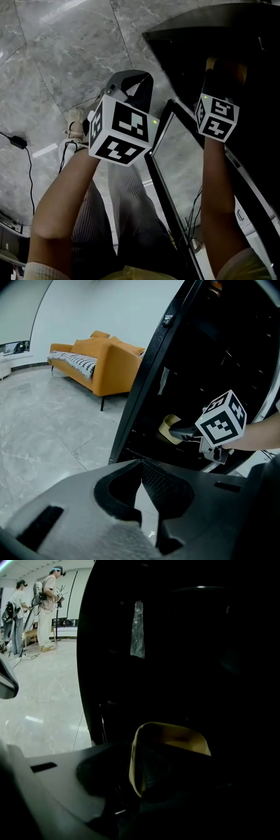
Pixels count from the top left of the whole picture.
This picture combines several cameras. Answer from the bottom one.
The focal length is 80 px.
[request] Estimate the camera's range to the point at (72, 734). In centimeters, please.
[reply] 31.0 centimeters
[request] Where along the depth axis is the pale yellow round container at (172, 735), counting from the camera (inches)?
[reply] 6.3 inches
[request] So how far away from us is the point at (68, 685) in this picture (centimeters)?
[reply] 49.5 centimeters
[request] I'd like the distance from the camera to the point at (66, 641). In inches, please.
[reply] 53.6 inches
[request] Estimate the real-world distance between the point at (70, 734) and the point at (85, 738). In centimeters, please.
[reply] 8.2 centimeters
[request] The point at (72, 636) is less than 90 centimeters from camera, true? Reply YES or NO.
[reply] NO
